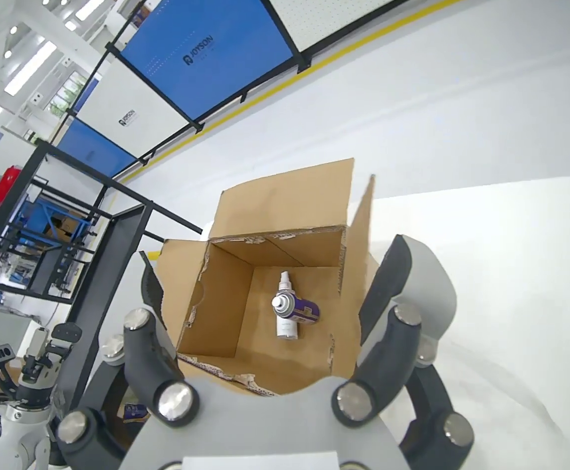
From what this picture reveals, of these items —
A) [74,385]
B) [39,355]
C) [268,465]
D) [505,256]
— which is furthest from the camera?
[74,385]

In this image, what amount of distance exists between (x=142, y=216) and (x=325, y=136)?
1.204m

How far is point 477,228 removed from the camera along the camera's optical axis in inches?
14.84

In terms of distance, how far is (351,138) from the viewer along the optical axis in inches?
55.09

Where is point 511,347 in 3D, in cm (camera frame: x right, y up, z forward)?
(29.2, -14.7, 30.5)

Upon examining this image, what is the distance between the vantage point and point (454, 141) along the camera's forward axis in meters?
1.046

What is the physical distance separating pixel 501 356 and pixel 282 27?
95.62 inches

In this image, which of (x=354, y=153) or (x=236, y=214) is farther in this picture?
(x=354, y=153)

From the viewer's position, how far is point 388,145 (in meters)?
1.243

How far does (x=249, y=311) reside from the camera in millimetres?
554

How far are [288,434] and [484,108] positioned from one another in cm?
146.2

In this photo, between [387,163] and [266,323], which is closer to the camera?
[266,323]

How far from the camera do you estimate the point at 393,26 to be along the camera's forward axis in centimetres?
158.9

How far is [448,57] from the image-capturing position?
1.219 metres

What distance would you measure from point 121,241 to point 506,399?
3.247 ft

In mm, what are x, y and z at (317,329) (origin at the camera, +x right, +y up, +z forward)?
(59, -173, 455)

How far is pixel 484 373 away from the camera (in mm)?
312

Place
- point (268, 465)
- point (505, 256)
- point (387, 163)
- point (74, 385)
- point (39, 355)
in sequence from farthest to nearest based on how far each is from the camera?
1. point (387, 163)
2. point (74, 385)
3. point (39, 355)
4. point (505, 256)
5. point (268, 465)

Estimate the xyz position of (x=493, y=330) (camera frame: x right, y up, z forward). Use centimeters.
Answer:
(28.1, -13.0, 32.3)

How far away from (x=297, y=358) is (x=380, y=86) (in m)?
1.616

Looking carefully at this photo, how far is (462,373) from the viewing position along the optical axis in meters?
0.325

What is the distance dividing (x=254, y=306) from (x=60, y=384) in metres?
0.637

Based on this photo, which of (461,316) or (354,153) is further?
(354,153)
